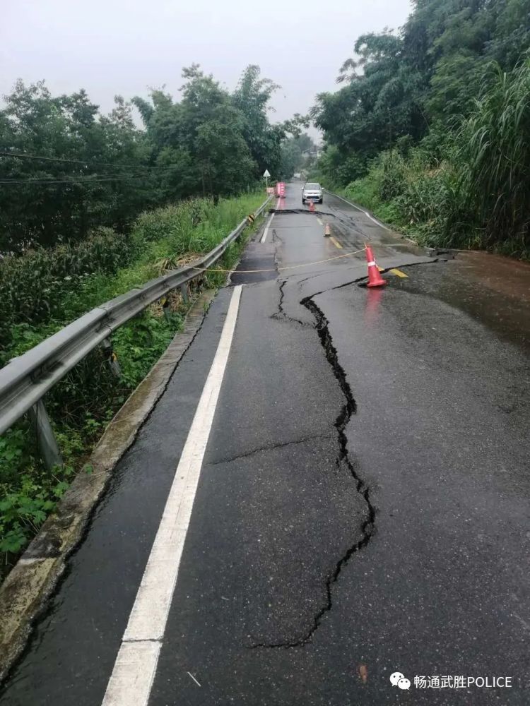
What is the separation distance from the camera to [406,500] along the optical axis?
239cm

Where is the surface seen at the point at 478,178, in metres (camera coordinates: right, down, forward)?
(4.71, -3.87, 9.31)

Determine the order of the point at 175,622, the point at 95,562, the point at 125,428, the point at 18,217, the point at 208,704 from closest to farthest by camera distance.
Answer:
the point at 208,704
the point at 175,622
the point at 95,562
the point at 125,428
the point at 18,217

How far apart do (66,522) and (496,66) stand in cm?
1135

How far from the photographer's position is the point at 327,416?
336cm

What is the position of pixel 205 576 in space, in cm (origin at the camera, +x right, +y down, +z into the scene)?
(-28, 107, 201)

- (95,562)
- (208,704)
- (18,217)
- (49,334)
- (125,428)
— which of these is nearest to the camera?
(208,704)

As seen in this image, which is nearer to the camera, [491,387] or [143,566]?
[143,566]

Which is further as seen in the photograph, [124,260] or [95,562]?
[124,260]

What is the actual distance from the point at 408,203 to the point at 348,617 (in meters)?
16.6

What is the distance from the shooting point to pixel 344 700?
1481 mm

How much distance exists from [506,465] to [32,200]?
31860mm

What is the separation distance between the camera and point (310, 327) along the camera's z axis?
559 cm

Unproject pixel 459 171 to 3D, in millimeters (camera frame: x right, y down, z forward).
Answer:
(4743, -4416, 10258)

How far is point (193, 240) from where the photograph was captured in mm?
10445

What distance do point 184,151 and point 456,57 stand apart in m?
21.1

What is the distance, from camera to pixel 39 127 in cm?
2762

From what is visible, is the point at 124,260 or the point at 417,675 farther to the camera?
the point at 124,260

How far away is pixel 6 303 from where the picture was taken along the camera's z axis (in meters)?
6.04

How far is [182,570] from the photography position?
204 cm

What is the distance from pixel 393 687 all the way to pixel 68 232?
33.7m

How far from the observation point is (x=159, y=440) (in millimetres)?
3217

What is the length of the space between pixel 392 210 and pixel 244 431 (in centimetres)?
1825
